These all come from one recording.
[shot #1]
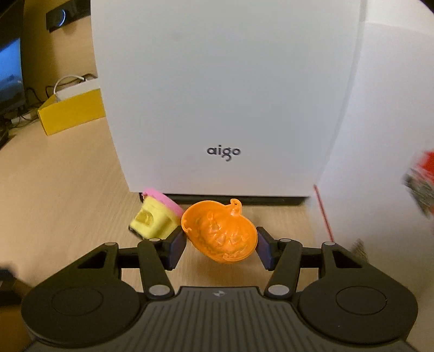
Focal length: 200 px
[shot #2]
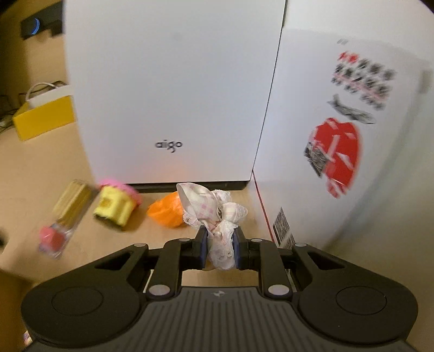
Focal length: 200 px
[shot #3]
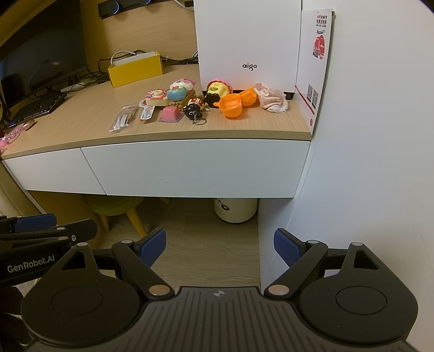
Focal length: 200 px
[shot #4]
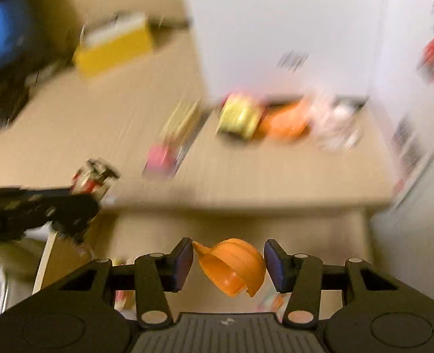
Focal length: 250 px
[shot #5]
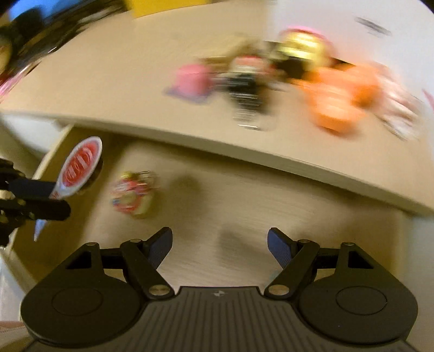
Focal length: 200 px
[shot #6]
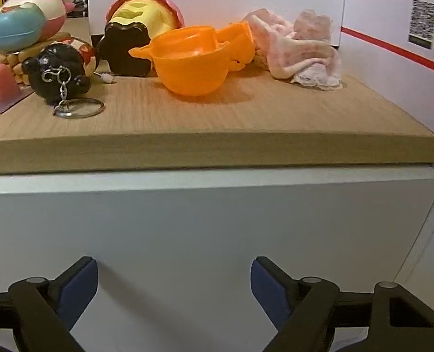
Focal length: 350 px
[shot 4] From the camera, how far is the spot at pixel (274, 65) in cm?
It's 25.2 cm away.
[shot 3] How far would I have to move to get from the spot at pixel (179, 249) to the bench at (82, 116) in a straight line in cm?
About 79.4 cm apart.
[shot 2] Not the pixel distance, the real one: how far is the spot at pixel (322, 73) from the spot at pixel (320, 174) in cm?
Looks like 6.4 cm.
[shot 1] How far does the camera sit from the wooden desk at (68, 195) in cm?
It's 22.8 cm away.
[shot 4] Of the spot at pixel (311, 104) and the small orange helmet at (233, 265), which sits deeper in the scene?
The more distant is the spot at pixel (311, 104).
